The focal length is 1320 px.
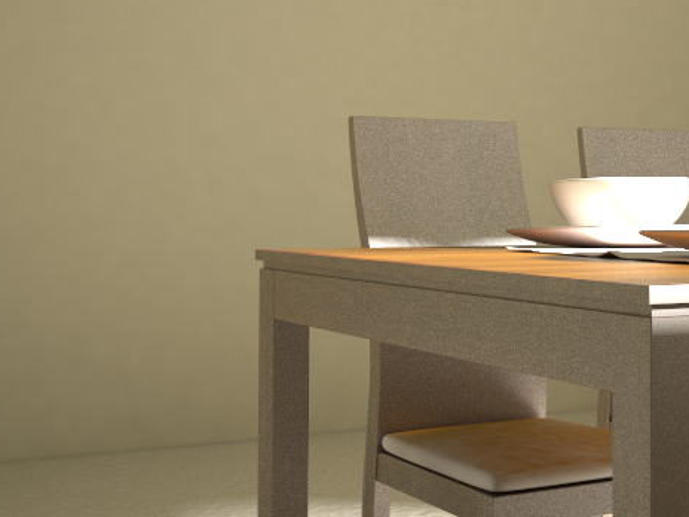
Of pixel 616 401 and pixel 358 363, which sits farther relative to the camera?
pixel 358 363

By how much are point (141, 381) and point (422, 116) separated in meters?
1.45

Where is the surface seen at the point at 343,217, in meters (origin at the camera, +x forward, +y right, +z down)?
(4.99, 0.00, -0.16)

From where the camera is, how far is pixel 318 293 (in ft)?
6.08

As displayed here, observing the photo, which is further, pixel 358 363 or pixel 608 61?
pixel 608 61

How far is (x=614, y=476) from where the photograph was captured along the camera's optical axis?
3.99ft

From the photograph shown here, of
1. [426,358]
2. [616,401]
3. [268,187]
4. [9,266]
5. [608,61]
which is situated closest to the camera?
[616,401]

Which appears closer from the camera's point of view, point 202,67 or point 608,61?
point 202,67

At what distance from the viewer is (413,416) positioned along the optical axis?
230cm

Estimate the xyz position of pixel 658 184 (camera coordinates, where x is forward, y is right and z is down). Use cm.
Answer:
(199, 48, -11)

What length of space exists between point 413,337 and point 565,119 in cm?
393

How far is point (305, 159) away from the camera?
16.1 feet

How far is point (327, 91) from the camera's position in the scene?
4.94m

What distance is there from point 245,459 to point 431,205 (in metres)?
2.34

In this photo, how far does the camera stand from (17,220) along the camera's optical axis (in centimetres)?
450

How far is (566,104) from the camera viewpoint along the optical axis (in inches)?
212

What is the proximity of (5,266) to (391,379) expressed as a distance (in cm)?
254

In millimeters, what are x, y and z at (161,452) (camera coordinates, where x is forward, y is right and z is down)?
(4678, -626, 663)

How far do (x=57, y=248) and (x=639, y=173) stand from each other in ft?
8.10

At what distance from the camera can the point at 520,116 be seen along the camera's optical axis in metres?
5.28

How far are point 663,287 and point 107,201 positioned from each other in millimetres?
3637

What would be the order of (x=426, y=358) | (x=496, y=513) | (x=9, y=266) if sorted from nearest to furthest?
(x=496, y=513)
(x=426, y=358)
(x=9, y=266)

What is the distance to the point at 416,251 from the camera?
1.96 m
